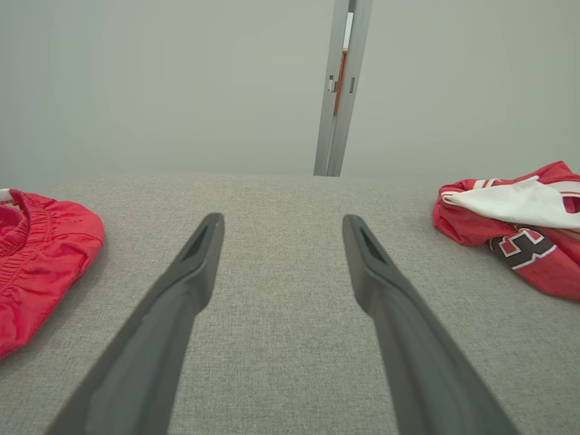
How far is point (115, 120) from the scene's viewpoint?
70.4cm

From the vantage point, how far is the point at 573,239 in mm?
290

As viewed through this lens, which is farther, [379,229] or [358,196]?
[358,196]

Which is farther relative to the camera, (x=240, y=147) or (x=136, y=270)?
(x=240, y=147)

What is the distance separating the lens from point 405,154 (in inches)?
32.39

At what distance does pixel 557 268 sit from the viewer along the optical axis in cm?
28.2

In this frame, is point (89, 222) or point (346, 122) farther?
point (346, 122)

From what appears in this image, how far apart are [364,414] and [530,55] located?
913 millimetres

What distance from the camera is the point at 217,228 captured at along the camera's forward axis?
96 millimetres

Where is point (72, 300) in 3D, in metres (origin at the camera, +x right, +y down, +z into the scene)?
(-0.185, 0.071, 0.237)

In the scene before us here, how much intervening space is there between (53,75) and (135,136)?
0.224 m

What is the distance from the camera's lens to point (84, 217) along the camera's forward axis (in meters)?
0.289

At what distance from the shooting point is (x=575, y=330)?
0.262 meters

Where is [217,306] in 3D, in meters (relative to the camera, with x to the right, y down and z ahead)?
(-0.061, 0.075, 0.247)

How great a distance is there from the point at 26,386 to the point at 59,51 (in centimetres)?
74.6

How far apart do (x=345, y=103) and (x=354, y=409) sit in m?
0.685

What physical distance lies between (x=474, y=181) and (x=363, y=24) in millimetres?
496

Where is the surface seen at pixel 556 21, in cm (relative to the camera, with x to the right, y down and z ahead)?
(62.8, -46.1, 67.7)

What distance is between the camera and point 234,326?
0.234 meters

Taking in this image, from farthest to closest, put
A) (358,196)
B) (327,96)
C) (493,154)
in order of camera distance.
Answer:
1. (493,154)
2. (327,96)
3. (358,196)

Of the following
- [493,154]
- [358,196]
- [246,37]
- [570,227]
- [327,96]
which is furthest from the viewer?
[493,154]

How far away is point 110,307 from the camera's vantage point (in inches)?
9.31

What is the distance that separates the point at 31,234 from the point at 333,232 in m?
0.306
